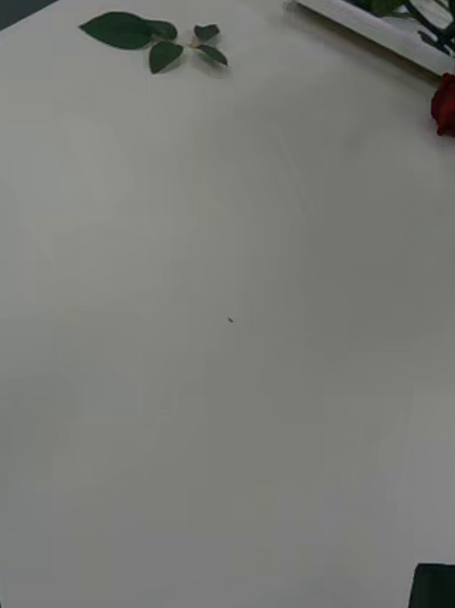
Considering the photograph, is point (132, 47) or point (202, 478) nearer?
point (202, 478)

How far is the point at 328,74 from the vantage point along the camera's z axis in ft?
2.155

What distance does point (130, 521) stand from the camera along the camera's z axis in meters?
0.331

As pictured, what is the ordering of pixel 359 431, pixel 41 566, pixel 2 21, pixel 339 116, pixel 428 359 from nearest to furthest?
pixel 41 566, pixel 359 431, pixel 428 359, pixel 339 116, pixel 2 21

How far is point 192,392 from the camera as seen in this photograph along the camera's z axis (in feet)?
1.273

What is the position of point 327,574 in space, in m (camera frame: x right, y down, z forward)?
(0.062, 0.169, 0.344)

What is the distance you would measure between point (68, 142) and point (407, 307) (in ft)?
1.087

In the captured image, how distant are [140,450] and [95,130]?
30.1 centimetres

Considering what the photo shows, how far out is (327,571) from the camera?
34.5cm

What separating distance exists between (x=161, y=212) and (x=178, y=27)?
287 millimetres

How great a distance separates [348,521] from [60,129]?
0.399 metres

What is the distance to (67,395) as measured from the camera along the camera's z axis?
36.3 centimetres

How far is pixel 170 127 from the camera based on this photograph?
1.746ft

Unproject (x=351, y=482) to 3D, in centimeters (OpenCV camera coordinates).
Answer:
(8.5, 12.3, 38.2)

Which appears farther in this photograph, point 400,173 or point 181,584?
point 400,173

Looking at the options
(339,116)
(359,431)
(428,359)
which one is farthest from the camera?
(339,116)

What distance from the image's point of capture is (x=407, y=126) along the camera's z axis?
64.0cm

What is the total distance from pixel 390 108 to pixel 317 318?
0.333 meters

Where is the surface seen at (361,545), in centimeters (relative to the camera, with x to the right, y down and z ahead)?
(8.6, 15.6, 36.0)

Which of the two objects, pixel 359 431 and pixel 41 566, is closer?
pixel 41 566

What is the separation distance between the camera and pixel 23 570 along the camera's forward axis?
0.301 meters

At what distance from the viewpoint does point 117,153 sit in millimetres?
496

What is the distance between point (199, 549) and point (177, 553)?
14 mm
